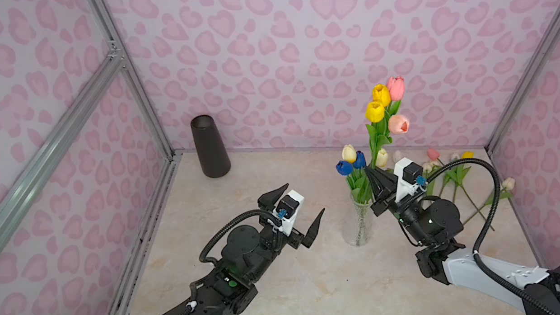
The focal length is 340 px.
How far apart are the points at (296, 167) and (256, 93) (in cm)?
28.2
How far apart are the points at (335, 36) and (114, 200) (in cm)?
77.6
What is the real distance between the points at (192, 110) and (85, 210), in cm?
44.8
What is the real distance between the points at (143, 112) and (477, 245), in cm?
102.0
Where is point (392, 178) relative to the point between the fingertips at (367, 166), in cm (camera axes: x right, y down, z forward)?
4.7, 2.8, -4.0
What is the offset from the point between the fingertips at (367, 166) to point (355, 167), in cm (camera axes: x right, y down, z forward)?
-1.9, 0.1, 6.6
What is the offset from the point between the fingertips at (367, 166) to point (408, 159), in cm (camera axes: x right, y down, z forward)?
6.5, -1.1, -9.7
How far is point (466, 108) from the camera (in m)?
1.135
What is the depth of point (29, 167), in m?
0.655
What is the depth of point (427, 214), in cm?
63.9
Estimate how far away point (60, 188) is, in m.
0.760
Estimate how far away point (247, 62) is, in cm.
100.0
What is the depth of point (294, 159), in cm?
120.3
